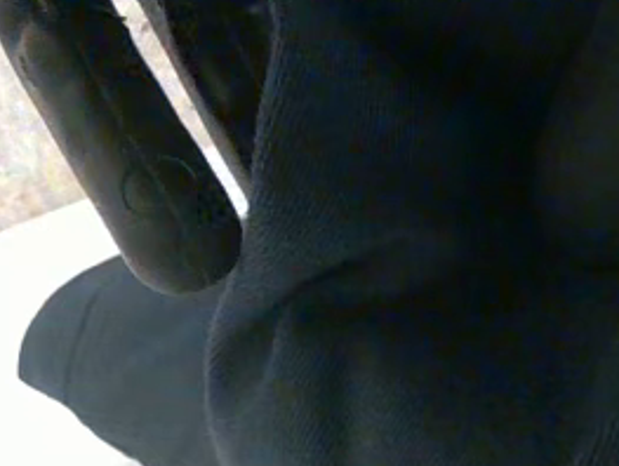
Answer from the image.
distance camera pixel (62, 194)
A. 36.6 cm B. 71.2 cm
B. 71.2 cm
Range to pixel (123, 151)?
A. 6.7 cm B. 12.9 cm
B. 12.9 cm
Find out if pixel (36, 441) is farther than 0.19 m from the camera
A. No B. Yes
B. Yes
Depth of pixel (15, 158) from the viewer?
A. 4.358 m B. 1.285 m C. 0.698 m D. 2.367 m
C. 0.698 m
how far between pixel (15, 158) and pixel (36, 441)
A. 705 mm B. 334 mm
B. 334 mm
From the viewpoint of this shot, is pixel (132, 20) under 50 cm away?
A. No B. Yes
A. No
